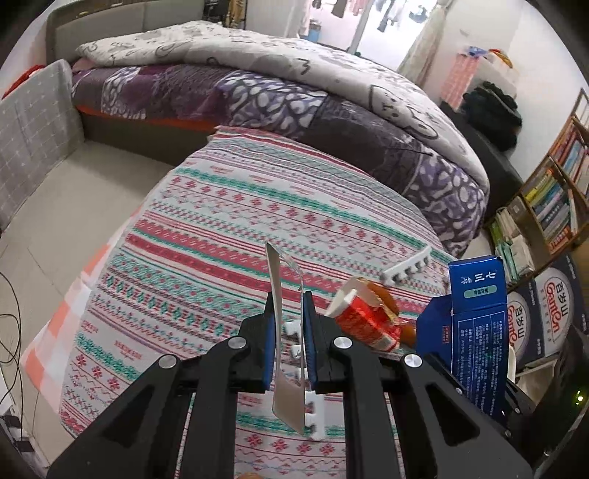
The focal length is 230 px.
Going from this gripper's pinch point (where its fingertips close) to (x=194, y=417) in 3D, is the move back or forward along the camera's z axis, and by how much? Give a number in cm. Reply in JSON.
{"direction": "back", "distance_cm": 8.8}

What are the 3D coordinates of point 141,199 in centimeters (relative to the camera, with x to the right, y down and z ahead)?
(-48.8, -14.6, 62.0)

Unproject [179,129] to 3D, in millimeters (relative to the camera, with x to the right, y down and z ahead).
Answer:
(-322, -333, 542)

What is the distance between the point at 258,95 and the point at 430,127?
44.9 cm

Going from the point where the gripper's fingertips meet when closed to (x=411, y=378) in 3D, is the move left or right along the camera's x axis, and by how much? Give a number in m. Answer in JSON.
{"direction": "right", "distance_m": 0.039}

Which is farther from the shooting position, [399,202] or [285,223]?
[399,202]

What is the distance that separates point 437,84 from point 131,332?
2717 millimetres

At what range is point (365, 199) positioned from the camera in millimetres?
402

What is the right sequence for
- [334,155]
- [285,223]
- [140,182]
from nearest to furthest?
[285,223], [334,155], [140,182]

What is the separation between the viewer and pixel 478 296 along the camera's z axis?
0.416 feet

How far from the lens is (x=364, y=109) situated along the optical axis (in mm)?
467

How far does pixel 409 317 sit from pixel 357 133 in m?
0.39

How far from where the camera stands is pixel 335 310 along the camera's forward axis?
0.25 metres

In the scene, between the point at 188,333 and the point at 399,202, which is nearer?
the point at 188,333

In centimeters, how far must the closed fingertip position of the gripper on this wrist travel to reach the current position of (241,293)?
14.9

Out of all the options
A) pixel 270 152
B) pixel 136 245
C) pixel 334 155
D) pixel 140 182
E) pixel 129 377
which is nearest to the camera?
pixel 129 377

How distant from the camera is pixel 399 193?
486 mm

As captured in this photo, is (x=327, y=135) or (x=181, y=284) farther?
(x=327, y=135)

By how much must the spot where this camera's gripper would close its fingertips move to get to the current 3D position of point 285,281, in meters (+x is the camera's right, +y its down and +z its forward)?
(-0.005, 0.012, 0.157)

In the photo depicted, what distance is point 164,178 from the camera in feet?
1.10

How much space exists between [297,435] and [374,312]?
0.17 m

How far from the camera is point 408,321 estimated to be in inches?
11.45

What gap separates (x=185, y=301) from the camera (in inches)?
9.47

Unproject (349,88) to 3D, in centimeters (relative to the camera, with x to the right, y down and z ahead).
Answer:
(14.8, -39.0, 45.6)

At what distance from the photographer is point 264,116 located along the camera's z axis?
46.1 centimetres

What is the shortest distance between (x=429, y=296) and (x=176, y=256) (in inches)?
15.44

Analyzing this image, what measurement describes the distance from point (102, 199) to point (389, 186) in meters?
0.90
